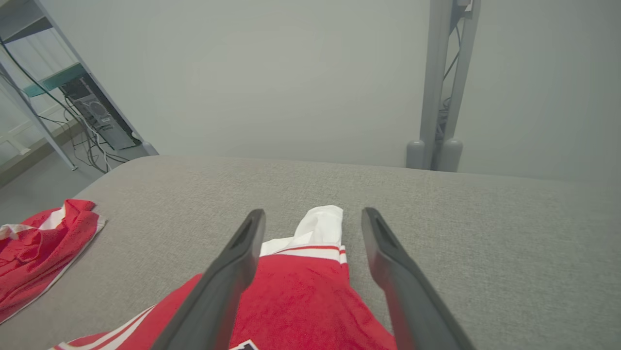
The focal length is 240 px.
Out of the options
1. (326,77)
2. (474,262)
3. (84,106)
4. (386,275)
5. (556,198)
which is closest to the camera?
(386,275)

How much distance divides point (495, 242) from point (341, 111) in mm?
404

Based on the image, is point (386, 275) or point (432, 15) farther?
point (432, 15)

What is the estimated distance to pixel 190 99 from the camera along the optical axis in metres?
0.636

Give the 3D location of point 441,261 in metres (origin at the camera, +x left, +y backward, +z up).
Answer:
(-0.107, -0.195, -0.055)

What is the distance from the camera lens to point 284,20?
0.434 metres

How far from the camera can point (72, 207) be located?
0.334 metres

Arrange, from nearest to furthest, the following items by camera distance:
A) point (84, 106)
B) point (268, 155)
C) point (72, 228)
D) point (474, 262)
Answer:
point (474, 262), point (72, 228), point (268, 155), point (84, 106)

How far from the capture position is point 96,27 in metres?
0.559

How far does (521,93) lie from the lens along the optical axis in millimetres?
390

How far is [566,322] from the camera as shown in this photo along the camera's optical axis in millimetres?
147

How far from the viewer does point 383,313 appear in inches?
6.87

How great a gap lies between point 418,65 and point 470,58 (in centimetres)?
8.1

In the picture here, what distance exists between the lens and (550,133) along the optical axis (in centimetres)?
40.9

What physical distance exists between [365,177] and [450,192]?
9.5cm

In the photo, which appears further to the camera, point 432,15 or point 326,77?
point 326,77

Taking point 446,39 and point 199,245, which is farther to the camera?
point 446,39

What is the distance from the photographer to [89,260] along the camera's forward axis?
0.290 m

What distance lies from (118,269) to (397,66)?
517mm

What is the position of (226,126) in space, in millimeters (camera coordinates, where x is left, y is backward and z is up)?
(234, -664, 190)

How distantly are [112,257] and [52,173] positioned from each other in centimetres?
193.0

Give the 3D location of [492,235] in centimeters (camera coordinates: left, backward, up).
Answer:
(-15.8, -20.5, -3.5)

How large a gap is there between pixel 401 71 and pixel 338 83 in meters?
0.121
